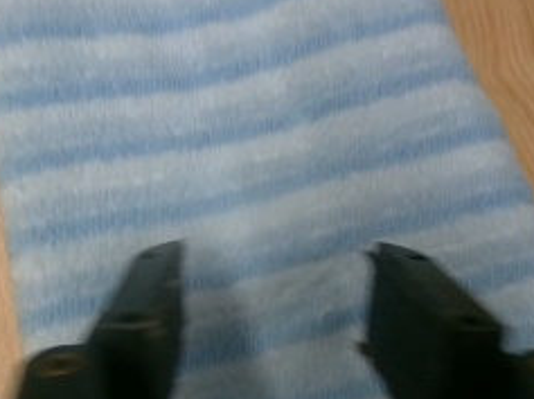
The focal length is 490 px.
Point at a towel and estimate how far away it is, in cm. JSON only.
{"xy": [264, 125], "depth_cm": 15.6}
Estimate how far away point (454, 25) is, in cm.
16.8
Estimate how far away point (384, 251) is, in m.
0.097
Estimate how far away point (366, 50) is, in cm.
16.4
